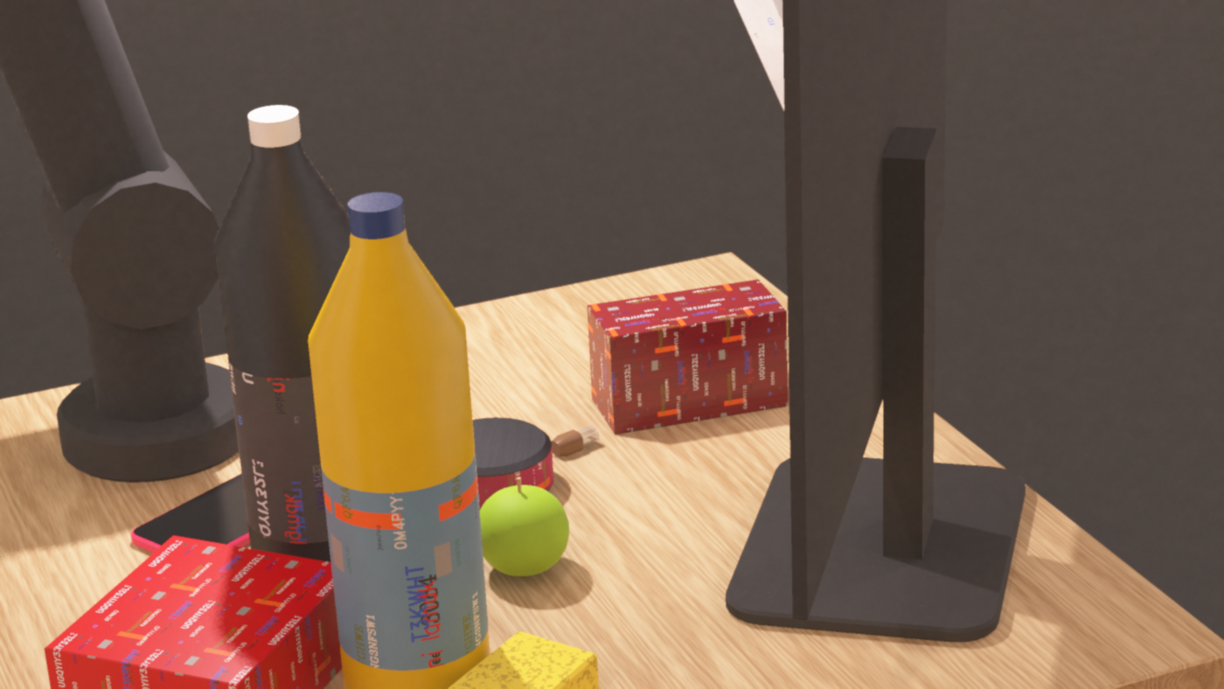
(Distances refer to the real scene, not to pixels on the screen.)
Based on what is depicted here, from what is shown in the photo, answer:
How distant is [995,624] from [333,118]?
3.47 meters

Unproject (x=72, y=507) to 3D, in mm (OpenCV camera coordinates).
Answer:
(-373, 113, 1718)

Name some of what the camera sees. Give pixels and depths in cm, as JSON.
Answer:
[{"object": "bottle", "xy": [271, 325], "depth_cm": 151.1}, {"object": "box", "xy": [688, 356], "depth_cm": 177.4}]

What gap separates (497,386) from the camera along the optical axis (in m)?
1.87

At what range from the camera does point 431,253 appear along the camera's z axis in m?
4.17

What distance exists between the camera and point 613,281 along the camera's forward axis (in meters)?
2.04

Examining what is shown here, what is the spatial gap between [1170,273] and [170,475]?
252.5 cm

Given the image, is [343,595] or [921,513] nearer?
[343,595]

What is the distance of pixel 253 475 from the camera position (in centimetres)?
156.8

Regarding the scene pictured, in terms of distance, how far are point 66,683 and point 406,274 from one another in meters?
0.32

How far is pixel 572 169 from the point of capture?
451.5 centimetres

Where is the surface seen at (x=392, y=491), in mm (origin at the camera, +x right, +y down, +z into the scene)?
(-122, 82, 1380)

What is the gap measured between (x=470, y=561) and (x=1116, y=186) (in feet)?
10.07

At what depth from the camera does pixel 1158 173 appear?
4.36 m

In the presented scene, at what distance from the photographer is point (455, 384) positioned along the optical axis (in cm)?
137.8

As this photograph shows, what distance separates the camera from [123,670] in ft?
4.66

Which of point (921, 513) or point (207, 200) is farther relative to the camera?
point (207, 200)

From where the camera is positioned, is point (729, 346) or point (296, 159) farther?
point (729, 346)
